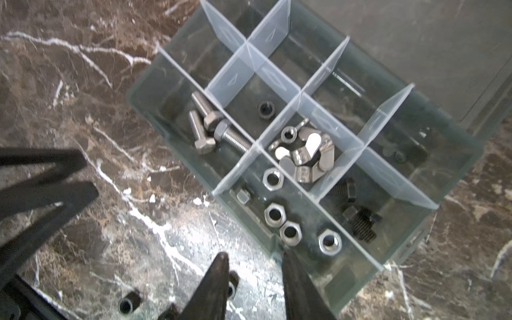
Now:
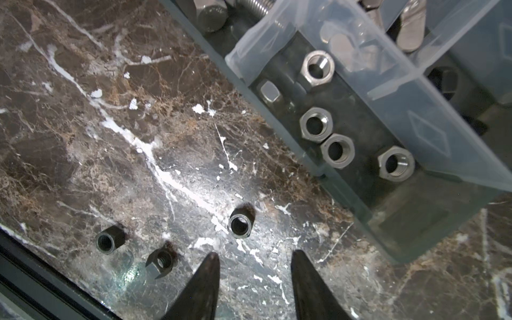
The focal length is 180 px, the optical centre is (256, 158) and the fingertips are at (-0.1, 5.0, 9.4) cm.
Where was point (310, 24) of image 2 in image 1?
[266, 154]
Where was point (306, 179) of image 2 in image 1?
[271, 253]
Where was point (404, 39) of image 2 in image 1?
[324, 162]
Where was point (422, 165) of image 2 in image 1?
[350, 241]
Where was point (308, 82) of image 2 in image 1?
[268, 188]
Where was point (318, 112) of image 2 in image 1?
[275, 207]
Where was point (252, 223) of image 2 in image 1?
[236, 287]
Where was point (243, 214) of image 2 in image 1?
[229, 280]
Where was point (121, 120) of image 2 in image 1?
[143, 209]
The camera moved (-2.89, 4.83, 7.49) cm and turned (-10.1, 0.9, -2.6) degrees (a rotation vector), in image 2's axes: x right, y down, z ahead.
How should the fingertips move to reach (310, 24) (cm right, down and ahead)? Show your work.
In image 1: (266, 154)
Lens distortion: small, but non-square pixels can throw off triangulation
Estimated depth ≈ 12.3 cm
Right of the camera ≈ 3.7 cm
Down from the camera ≈ -8.6 cm
Offset = (right, down, depth) - fingertips = (3.7, -8.6, 12.3) - (-0.1, 5.0, 9.4) = (3.8, -13.6, 2.9) cm
Is that point where the fingertips would close? no
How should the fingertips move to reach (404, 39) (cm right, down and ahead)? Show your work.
In image 1: (324, 162)
Lens distortion: small
Corrected for the turn = (324, 162) rotated by (10.1, -0.9, 2.6) degrees = (322, 133)
Parallax in y = 133 - 39 = 94 px
Pixels from centre = 133 - 158 = -25 px
Depth = (focal length × move down - pixels from centre × move ahead) / parallax = (180 × 4.83 - (-25) × 7.49) / 94 = (869.4 - (-187.25)) / 94 = 1056.65 / 94 = 11.2 cm
Right of the camera ≈ 9.3 cm
Down from the camera ≈ -6.9 cm
Offset = (right, down, depth) - fingertips = (9.3, -6.9, 11.2) - (-0.1, 5.0, 9.4) = (9.4, -11.9, 1.8) cm
Is that point where the fingertips would close? no
